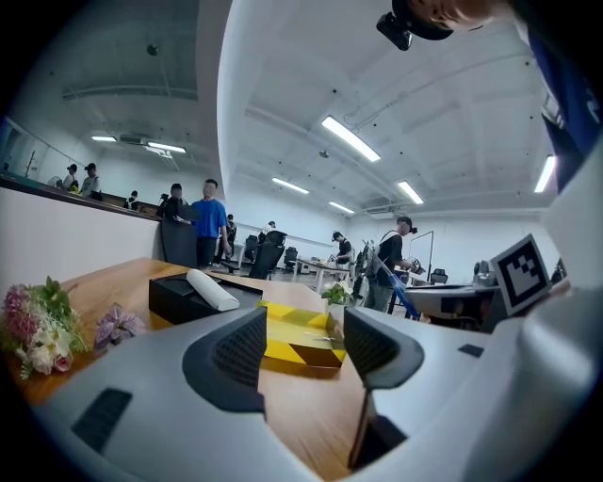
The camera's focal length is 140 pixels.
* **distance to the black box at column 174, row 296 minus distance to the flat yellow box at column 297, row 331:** -0.4ft.
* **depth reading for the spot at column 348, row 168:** 11.5ft.
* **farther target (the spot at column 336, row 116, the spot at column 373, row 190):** The spot at column 373, row 190.
